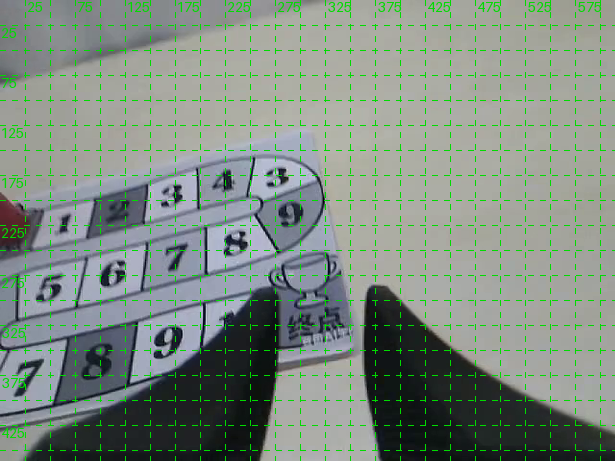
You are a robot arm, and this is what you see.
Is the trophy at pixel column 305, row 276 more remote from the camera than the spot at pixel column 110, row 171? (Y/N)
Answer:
N
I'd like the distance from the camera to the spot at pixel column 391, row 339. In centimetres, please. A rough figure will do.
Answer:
9 cm
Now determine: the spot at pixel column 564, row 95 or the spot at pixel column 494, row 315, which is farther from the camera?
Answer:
the spot at pixel column 564, row 95
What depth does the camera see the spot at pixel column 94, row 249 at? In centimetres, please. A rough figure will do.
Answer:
37 cm
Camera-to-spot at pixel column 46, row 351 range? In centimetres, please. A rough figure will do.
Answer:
31 cm
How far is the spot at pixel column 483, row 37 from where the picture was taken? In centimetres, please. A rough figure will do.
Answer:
47 cm
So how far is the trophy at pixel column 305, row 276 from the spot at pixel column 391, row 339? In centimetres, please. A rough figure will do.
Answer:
23 cm
